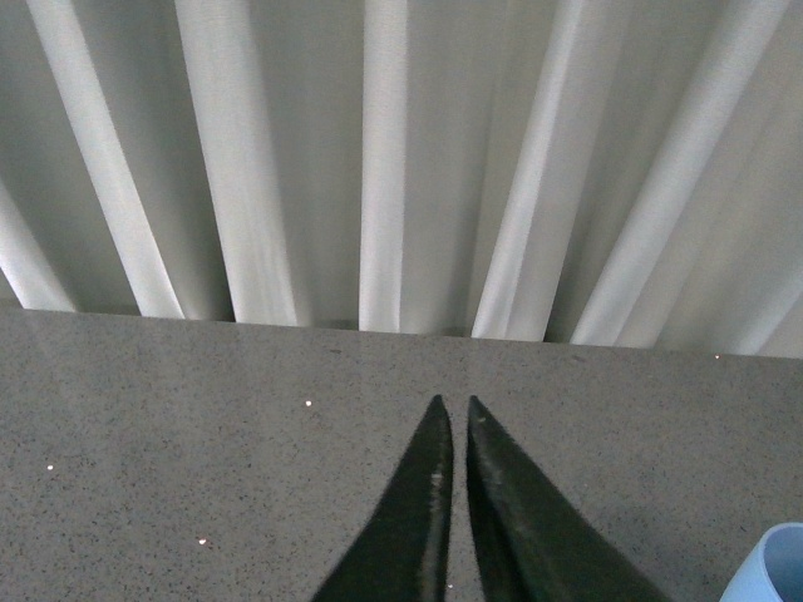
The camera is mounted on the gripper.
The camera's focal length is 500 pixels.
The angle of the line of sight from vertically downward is 56 degrees.
